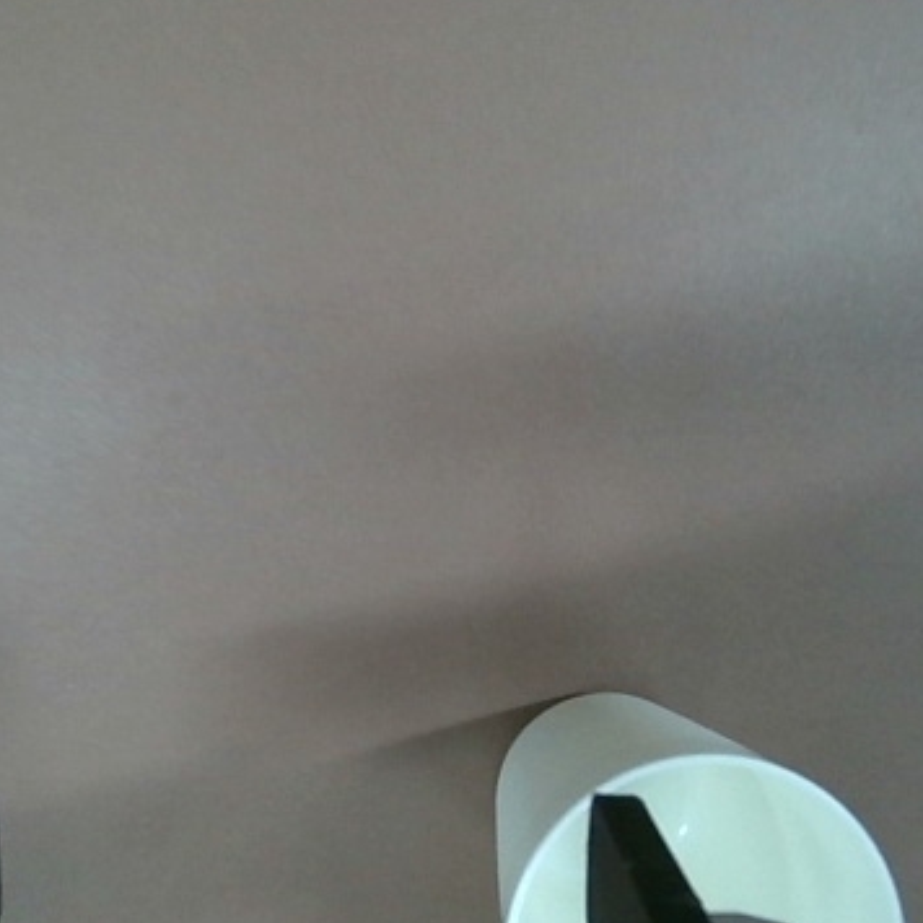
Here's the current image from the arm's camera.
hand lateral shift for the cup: right 11.3 cm
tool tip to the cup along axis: 8.2 cm
